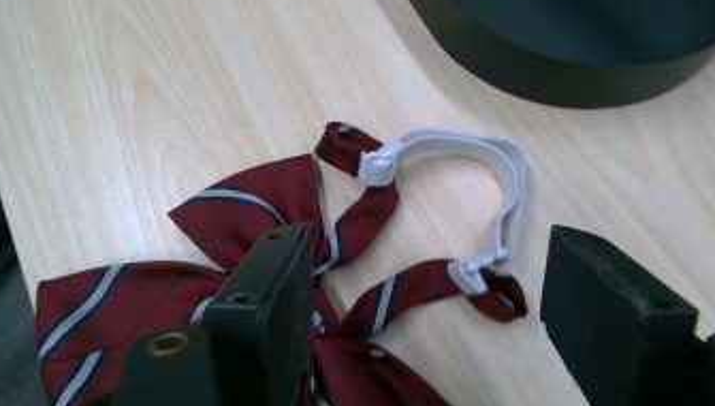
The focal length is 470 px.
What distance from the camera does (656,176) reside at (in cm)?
18.1

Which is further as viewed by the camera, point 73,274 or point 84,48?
point 84,48

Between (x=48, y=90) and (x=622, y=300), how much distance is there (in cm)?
23.9

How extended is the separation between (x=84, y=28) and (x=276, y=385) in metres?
0.220

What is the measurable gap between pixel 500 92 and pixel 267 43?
0.106 meters

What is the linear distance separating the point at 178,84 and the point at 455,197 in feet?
0.430

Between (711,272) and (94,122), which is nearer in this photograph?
(711,272)

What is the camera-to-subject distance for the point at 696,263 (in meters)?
0.167

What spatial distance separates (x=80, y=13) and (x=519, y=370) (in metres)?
0.250

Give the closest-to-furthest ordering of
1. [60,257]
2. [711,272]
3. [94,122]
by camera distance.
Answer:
[711,272], [60,257], [94,122]

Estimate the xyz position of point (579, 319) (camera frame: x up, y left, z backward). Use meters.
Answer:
(-0.022, -0.041, -0.083)

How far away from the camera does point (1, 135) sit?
0.683ft

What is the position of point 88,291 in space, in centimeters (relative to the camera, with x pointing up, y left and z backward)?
(-3.2, 9.8, -17.3)

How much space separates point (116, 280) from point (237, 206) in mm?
52

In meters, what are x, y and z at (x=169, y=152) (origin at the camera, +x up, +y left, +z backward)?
(0.021, 0.078, -0.199)

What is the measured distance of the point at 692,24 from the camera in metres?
0.199

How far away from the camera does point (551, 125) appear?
19.2cm

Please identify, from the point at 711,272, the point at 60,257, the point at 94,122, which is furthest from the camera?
the point at 94,122

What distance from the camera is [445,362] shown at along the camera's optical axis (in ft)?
0.529

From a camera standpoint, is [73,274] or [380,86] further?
[380,86]

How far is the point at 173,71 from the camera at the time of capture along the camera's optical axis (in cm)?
21.4

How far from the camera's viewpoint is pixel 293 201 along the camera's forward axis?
18.1 cm

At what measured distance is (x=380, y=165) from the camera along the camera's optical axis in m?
0.164
